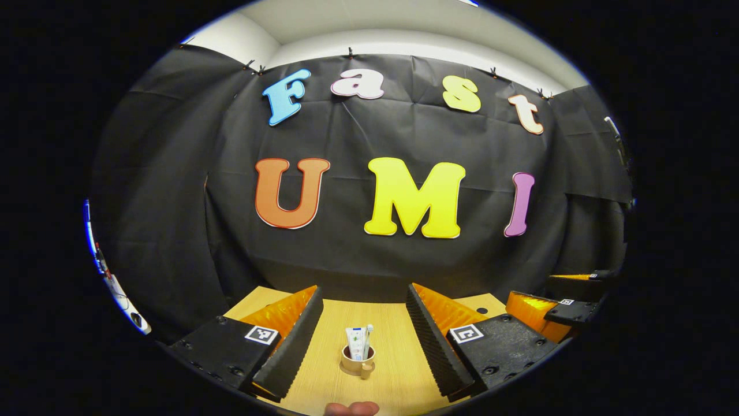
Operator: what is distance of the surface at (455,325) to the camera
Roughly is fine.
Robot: 8 centimeters
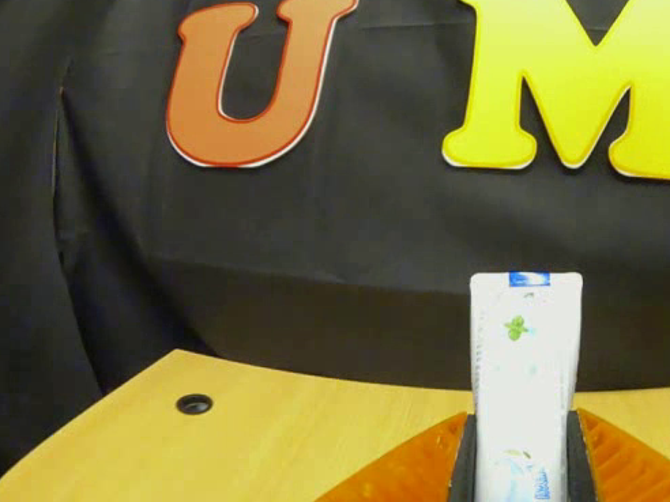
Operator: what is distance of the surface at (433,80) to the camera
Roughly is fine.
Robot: 47 centimeters
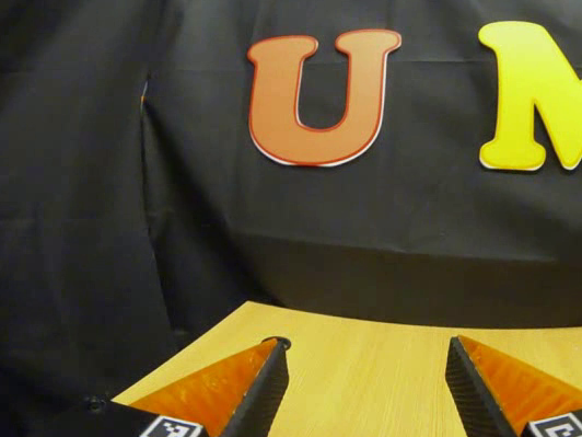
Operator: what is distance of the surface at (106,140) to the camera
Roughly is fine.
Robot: 61 centimeters
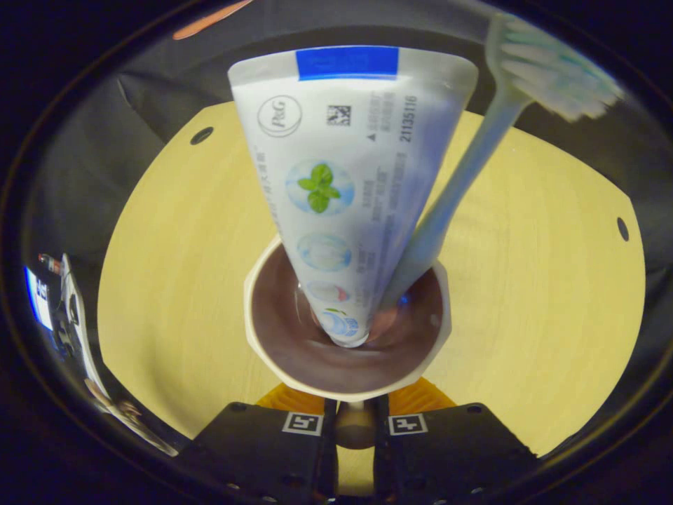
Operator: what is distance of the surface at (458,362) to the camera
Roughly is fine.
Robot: 16 centimeters
